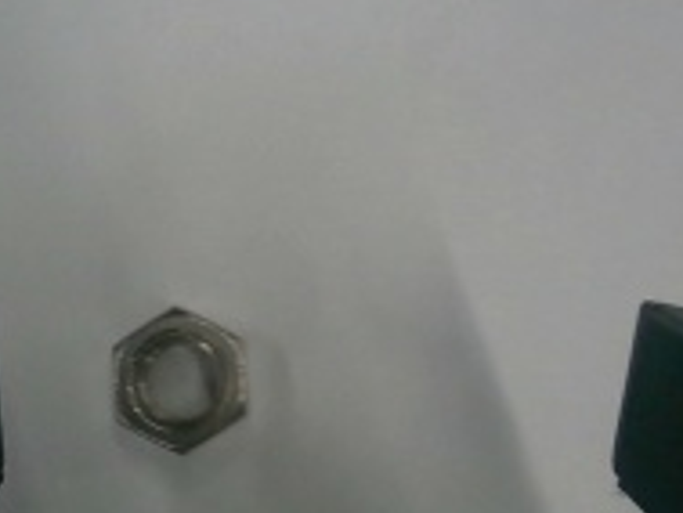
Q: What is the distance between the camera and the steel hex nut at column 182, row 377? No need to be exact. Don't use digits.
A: Thirteen centimetres
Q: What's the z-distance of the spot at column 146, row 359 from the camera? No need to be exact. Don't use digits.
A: Twelve centimetres
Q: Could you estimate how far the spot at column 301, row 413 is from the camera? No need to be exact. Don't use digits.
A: Thirteen centimetres
